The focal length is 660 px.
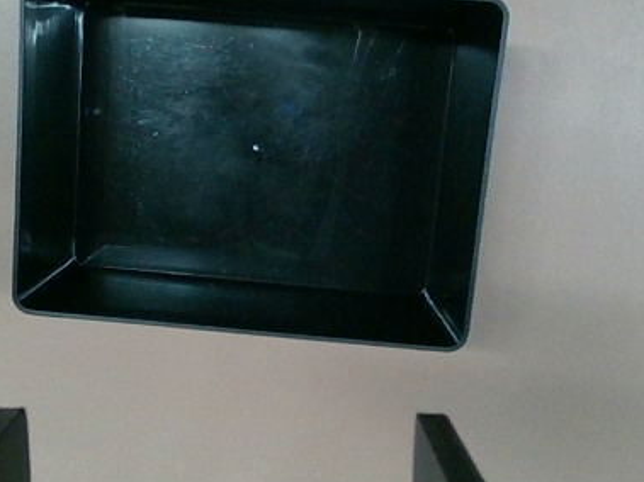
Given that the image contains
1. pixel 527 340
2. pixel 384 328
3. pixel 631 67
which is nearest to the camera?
pixel 384 328

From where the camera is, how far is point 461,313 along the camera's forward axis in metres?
0.465

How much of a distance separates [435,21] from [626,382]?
0.343 meters

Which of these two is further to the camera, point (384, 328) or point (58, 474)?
point (58, 474)

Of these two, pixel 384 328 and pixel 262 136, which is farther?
pixel 262 136

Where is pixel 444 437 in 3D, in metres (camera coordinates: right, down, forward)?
(0.025, 0.040, 0.139)

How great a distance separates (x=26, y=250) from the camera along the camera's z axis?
0.448 m

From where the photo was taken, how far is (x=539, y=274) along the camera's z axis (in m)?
0.560

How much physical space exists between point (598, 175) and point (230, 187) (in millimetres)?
299

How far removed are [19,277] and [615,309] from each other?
469 mm

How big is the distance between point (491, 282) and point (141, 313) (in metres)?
0.286

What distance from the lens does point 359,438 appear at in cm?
58.7

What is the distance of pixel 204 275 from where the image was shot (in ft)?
1.812

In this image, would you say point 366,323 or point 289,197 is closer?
point 366,323

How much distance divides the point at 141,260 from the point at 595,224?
37.5 centimetres

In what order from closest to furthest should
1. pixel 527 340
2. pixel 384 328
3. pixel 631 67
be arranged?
1. pixel 384 328
2. pixel 631 67
3. pixel 527 340

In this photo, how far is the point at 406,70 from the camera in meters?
0.520

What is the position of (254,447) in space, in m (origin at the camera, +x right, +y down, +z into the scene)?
(-0.060, 0.180, 0.586)

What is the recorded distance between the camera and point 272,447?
586 mm

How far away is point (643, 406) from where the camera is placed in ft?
1.923

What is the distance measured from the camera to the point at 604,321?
570mm

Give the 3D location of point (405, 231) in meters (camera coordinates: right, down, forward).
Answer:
(0.067, -0.009, 0.549)

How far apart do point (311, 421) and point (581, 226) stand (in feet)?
0.916
